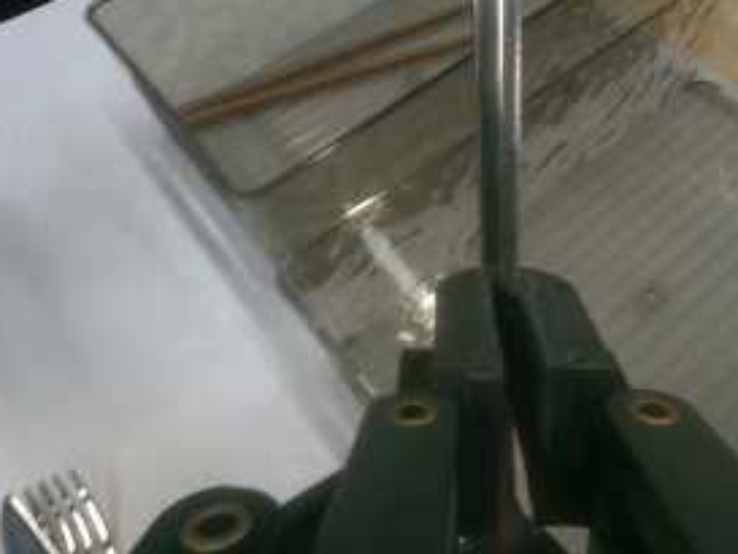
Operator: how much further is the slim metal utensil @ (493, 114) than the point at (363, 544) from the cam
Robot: approximately 33 millimetres
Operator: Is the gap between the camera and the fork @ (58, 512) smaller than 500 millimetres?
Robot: yes
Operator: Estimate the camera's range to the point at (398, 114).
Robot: approximately 234 millimetres
